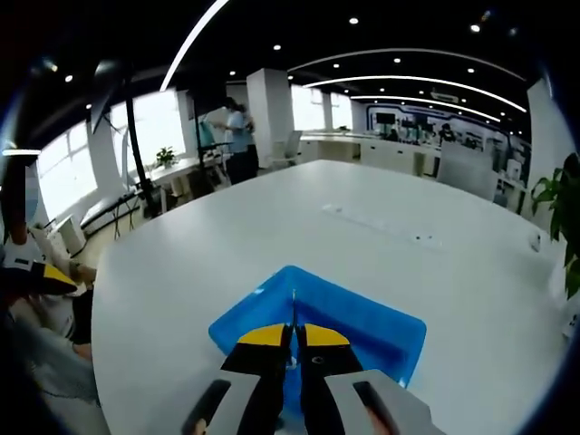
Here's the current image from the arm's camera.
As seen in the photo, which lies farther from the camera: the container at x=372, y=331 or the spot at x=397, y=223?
The spot at x=397, y=223
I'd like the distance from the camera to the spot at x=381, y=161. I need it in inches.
82.7in
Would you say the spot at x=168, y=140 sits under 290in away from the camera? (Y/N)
Y
